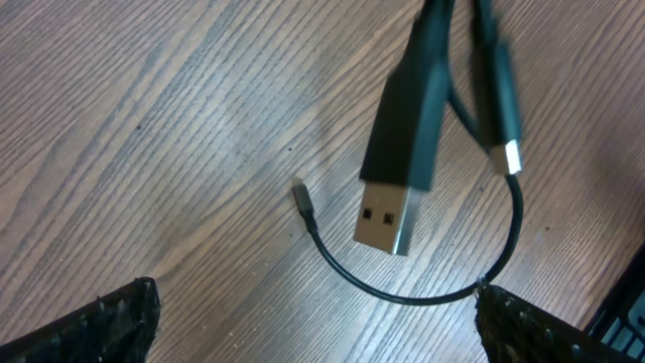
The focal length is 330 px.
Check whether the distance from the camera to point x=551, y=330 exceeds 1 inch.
Yes.
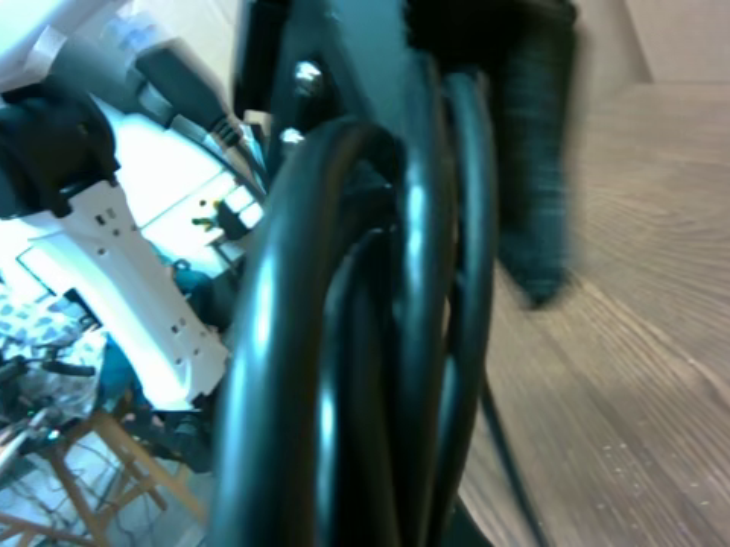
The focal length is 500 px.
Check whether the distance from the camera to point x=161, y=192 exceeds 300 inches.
No.
